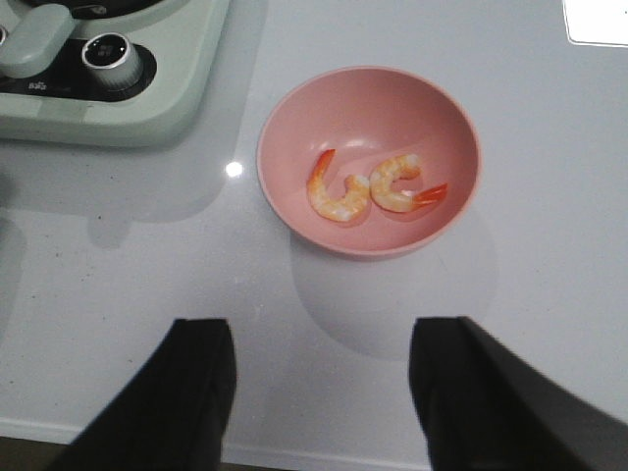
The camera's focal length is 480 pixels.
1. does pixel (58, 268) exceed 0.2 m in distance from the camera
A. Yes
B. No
A. Yes
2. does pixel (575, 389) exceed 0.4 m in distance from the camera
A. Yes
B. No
B. No
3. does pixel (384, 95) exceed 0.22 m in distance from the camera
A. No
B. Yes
B. Yes
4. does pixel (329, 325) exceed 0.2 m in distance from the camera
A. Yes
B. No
A. Yes
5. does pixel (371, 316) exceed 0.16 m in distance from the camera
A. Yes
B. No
A. Yes
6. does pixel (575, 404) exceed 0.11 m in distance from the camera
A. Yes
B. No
B. No
